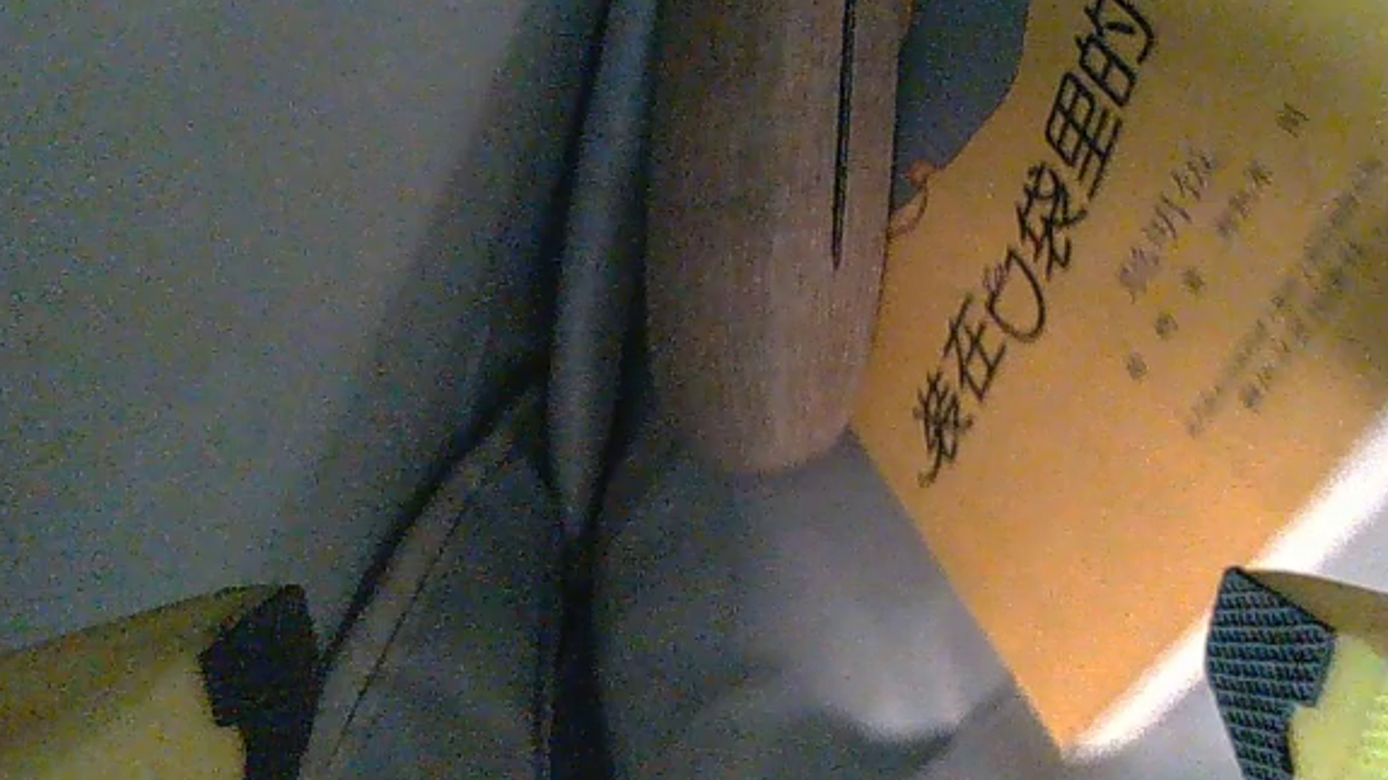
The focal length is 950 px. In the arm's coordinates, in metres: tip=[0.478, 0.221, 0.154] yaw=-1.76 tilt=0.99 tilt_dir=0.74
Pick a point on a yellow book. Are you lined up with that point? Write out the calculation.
Yellow book: pixel (1133, 167)
Going straight down, the gripper lands at: (1146, 522)
Gap right in the picture ≈ 0.002 m
Gap up in the picture ≈ 0.053 m
Picture right, in the arm's axes = (cos(yaw), sin(yaw)) = (cos(-1.76), sin(-1.76)) = (-0.188, -0.982)
Picture up, in the arm's axes = (-sin(yaw), cos(yaw)) = (0.982, -0.188)
Move = gap right × picture right + gap up × picture up = 0.002 × (-0.188, -0.982) + 0.053 × (0.982, -0.188) = (0.052, -0.012) m
Goal = tip + move = (0.478, 0.221) + (0.052, -0.012) = (0.530, 0.209) m
Length of the move = √(0.052² + (-0.012)²) = 0.053 m
Lined up (within 0.02 m)? 0.053 ≥ 0.02, so no
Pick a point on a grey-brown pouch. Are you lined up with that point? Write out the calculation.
Grey-brown pouch: pixel (771, 76)
Going straight down, the gripper lands at: (1146, 522)
Gap right in the picture ≈ -0.056 m
Gap up in the picture ≈ 0.077 m
Picture right, in the arm's axes = (cos(yaw), sin(yaw)) = (cos(-1.76), sin(-1.76)) = (-0.188, -0.982)
Picture up, in the arm's axes = (-sin(yaw), cos(yaw)) = (0.982, -0.188)
Move = gap right × picture right + gap up × picture up = -0.056 × (-0.188, -0.982) + 0.077 × (0.982, -0.188) = (0.086, 0.041) m
Goal = tip + move = (0.478, 0.221) + (0.086, 0.041) = (0.564, 0.262) m
Length of the move = √(0.086² + 0.041²) = 0.095 m
Lined up (within 0.02 m)? 0.095 ≥ 0.02, so no
